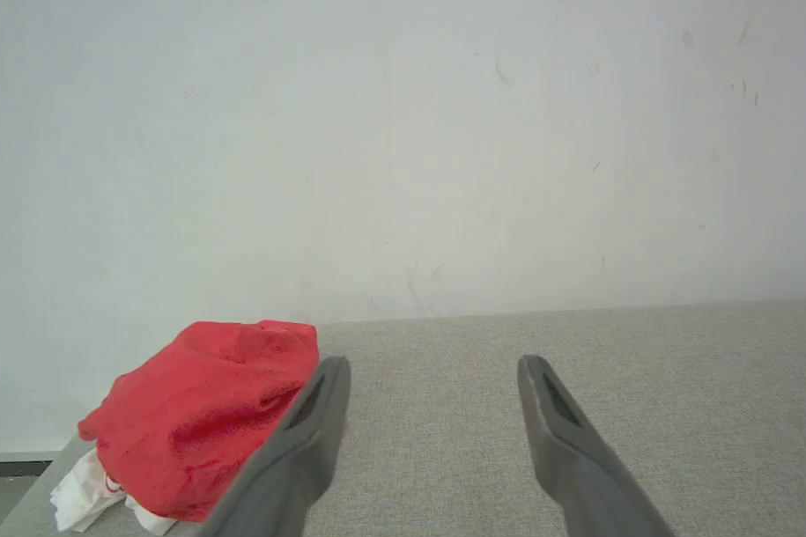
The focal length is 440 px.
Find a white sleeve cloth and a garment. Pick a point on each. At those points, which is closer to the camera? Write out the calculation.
White sleeve cloth: pixel (85, 491), depth ≈ 26.5 cm
Garment: pixel (191, 410), depth ≈ 23.1 cm
Depths: 23.1 < 26.5
Closer to the camera: garment
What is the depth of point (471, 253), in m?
0.582
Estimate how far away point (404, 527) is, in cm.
24.1
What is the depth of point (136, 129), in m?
0.492
